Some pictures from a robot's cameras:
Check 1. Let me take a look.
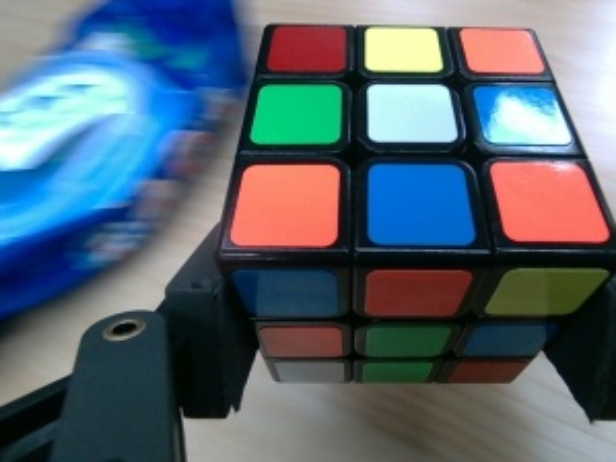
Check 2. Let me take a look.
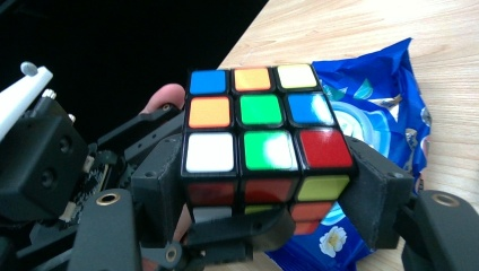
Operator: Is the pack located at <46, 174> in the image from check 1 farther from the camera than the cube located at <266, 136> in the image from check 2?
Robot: yes
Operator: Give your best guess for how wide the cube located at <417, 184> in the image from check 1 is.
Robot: 5.7 centimetres
